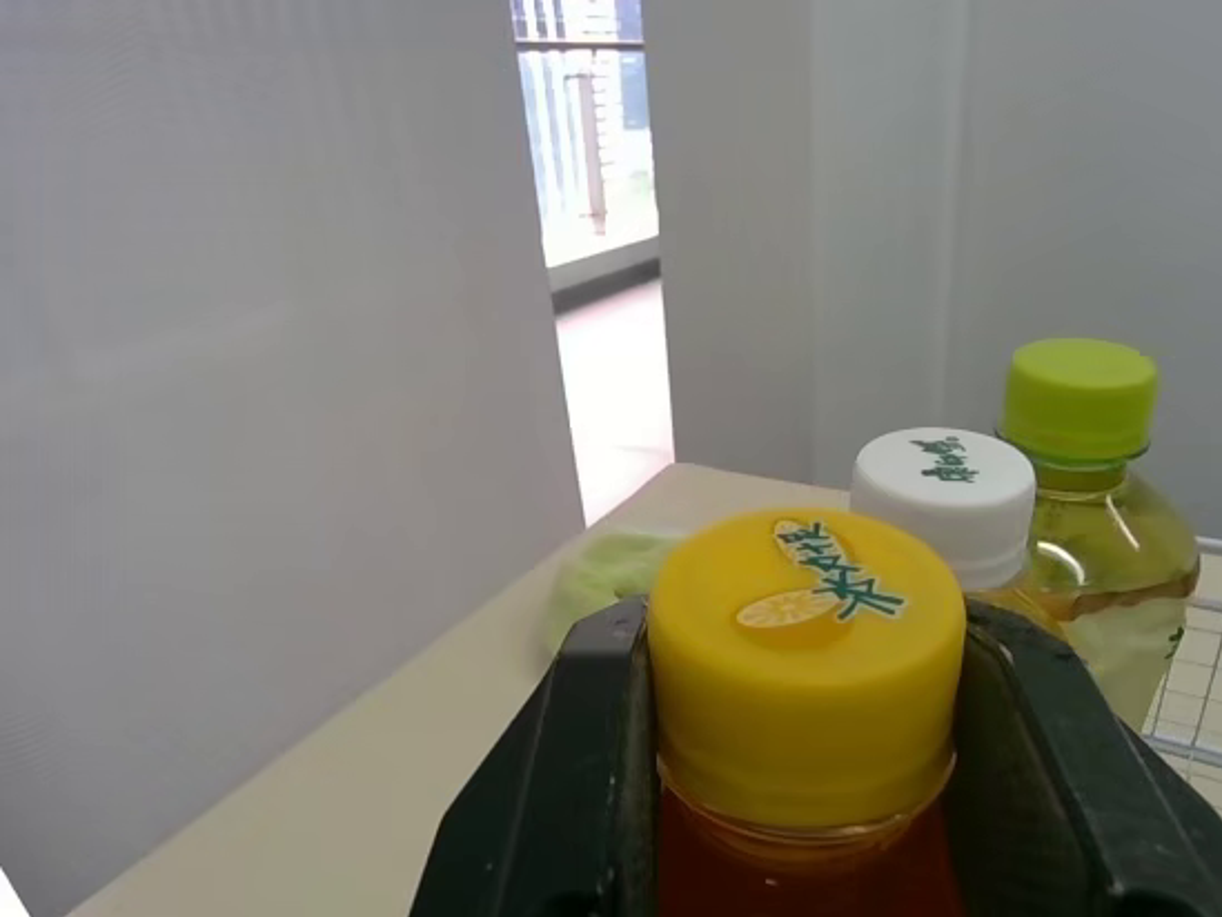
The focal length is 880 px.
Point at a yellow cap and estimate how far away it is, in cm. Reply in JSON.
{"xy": [804, 624], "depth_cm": 7.9}
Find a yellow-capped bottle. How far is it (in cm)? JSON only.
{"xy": [1116, 555], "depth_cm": 18.3}
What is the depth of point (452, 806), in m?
0.07
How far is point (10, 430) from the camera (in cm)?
52.2
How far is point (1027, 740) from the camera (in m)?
0.07
